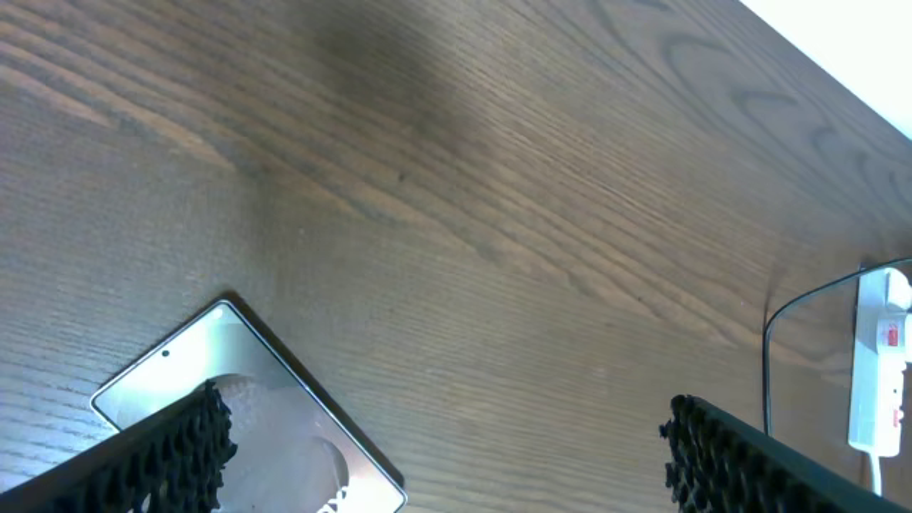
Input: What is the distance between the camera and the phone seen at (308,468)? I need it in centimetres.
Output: 26.0 centimetres
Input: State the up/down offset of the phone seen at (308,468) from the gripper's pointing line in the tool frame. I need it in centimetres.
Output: 14.9 centimetres down
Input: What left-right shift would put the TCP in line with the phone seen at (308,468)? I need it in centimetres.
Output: 8.5 centimetres to the left
